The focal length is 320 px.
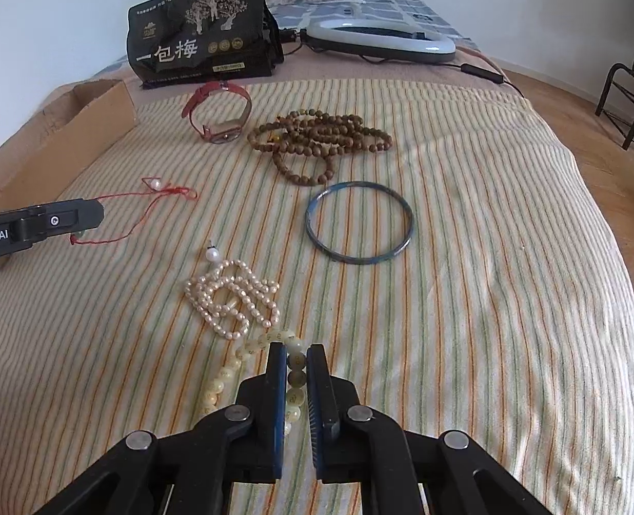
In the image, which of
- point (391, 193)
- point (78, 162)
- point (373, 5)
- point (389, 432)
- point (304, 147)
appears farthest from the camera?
point (373, 5)

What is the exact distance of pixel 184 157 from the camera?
0.850 feet

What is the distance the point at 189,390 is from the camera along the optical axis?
14.3 cm

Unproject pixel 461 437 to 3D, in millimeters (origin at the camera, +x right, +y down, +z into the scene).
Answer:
(36, 43, 62)

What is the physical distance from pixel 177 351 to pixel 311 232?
0.350ft

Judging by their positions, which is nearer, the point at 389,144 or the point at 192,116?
the point at 389,144

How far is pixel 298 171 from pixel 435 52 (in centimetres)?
32.9

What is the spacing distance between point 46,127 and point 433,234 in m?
0.513

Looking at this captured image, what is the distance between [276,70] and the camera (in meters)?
0.381

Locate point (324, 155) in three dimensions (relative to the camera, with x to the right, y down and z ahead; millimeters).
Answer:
(7, -80, 239)

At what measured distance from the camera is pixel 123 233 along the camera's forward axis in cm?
21.0

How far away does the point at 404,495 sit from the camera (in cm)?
4.5

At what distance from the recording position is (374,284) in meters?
0.176

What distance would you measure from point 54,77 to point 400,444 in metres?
0.963

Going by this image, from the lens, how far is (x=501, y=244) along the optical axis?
0.189m

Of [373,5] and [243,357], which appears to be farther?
[373,5]

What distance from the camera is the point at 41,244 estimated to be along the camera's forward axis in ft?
0.687

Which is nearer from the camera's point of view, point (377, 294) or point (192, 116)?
point (377, 294)

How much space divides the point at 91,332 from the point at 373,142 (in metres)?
0.260

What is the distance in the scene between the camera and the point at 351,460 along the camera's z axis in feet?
0.200

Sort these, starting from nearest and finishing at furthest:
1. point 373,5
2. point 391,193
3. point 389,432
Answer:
point 389,432 < point 391,193 < point 373,5

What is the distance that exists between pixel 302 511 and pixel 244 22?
476 mm

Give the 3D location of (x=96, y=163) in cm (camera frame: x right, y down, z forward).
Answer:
(-23.9, -10.7, 27.5)
